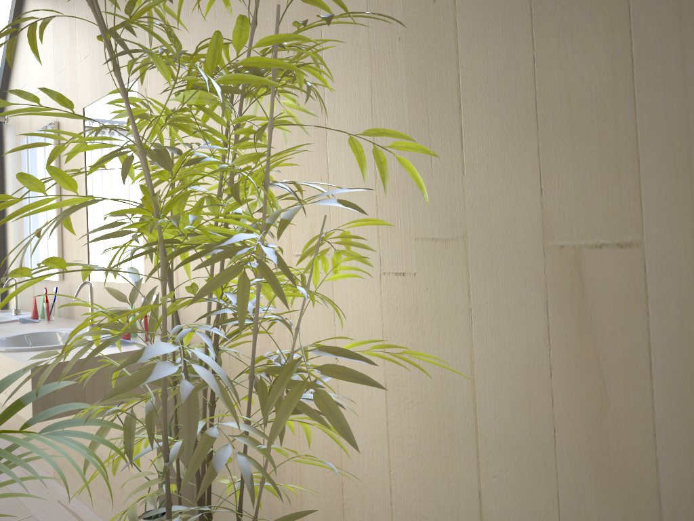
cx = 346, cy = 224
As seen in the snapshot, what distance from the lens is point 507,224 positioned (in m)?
1.21

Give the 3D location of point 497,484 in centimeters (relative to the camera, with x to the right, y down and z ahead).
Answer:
(31, 54, 124)

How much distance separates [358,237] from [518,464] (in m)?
0.56

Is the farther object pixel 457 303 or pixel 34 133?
pixel 457 303

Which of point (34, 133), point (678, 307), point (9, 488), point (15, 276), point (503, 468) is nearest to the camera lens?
point (15, 276)

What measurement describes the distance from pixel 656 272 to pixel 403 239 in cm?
57

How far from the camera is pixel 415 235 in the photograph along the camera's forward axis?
139 centimetres

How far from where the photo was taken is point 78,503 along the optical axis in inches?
106

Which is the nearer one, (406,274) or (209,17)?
(406,274)

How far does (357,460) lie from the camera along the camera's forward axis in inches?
61.1

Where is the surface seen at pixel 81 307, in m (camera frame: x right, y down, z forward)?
(-1.35, 0.42, 3.06)

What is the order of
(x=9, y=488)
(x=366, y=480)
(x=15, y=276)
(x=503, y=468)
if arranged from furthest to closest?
(x=9, y=488) > (x=366, y=480) > (x=503, y=468) > (x=15, y=276)

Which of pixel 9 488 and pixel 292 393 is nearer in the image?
pixel 292 393

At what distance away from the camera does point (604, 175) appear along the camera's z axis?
3.49ft

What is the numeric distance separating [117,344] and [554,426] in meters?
0.89

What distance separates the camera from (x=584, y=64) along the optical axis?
1.09m

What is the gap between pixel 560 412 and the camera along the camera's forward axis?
3.72 feet

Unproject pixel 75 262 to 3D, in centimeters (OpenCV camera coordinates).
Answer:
(-141, 20, 311)

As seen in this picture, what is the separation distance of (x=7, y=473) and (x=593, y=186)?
994mm

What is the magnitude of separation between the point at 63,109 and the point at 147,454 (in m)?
1.96

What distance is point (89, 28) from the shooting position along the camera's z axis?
292cm

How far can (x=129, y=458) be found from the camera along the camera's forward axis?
928mm

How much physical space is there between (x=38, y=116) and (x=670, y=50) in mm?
3498
